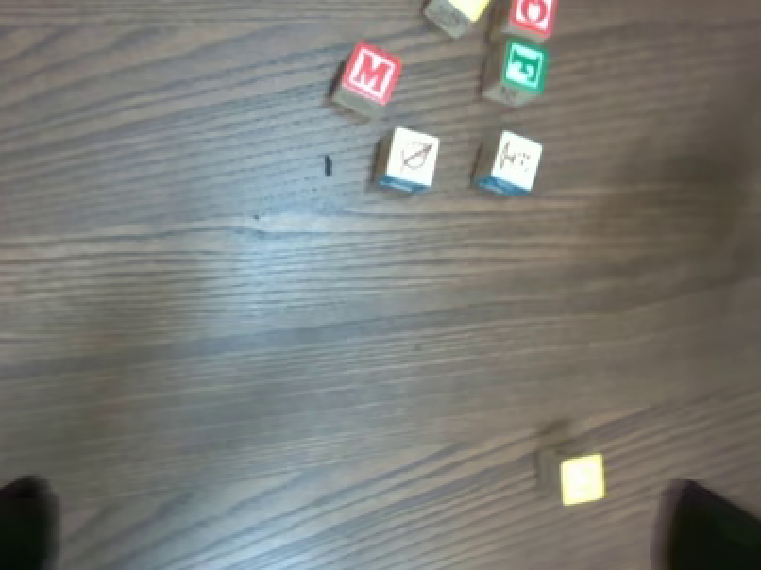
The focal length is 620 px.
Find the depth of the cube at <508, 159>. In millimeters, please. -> 391 mm.
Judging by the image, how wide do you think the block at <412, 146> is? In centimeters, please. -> 3.5 cm.
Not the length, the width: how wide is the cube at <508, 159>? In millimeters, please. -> 36 mm.
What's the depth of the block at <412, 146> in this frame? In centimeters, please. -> 37.5 cm.
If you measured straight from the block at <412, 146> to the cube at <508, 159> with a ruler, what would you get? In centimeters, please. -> 6.5 cm.
